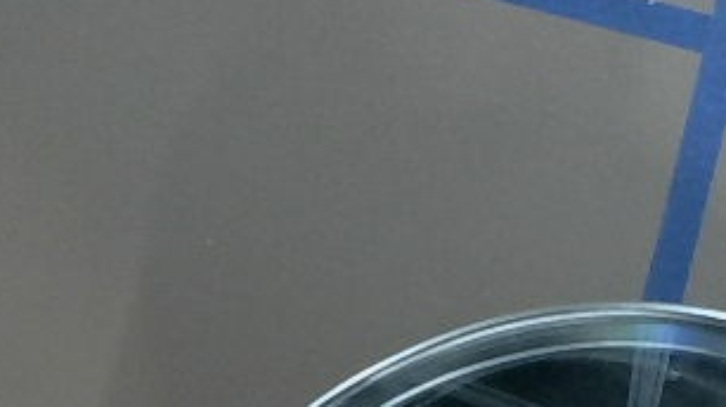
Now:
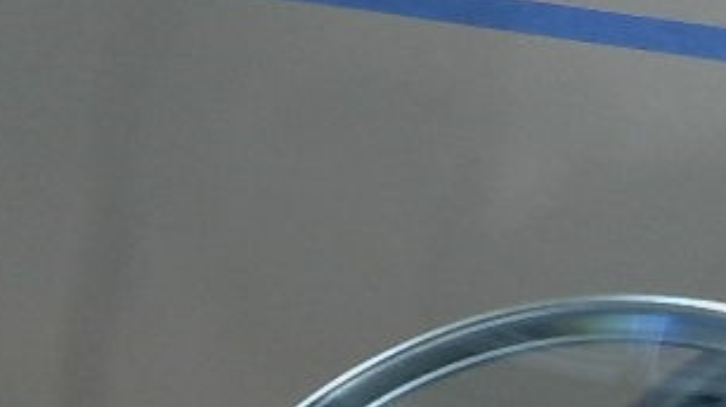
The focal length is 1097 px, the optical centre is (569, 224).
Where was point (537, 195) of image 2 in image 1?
[319, 144]
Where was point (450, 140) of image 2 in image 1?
[225, 69]
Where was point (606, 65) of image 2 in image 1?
[418, 2]
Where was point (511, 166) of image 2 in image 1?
[293, 107]
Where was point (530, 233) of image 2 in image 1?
[305, 187]
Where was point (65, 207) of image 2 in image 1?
out of view
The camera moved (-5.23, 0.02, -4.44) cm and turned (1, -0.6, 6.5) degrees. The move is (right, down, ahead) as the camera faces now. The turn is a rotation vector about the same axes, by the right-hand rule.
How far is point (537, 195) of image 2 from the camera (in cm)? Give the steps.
Match in image 1: (319, 144)
Lens distortion: small
Corrected for the turn = (319, 144) rotated by (-1, 0.6, -6.5) degrees = (325, 191)
Disparity in x = 325 - 537 = -212 px
Pixels from centre = 325 - 569 = -244 px
Depth = (focal length * move right - pixels from centre * move ahead) / disparity = (1097 * (-5.23) - (-244) * (-4.44)) / (-212) = (-5737.31 - 1083.36) / (-212) = -6820.67 / (-212) = 32.2 cm
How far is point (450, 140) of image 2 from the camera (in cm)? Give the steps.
Match in image 1: (225, 69)
Lens distortion: small
Corrected for the turn = (225, 69) rotated by (-1, 0.6, -6.5) degrees = (224, 128)
Disparity in x = 224 - 450 = -226 px
Pixels from centre = 224 - 569 = -345 px
Depth = (focal length * move right - pixels from centre * move ahead) / disparity = (1097 * (-5.23) - (-345) * (-4.44)) / (-226) = (-5737.31 - 1531.8) / (-226) = -7269.11 / (-226) = 32.2 cm
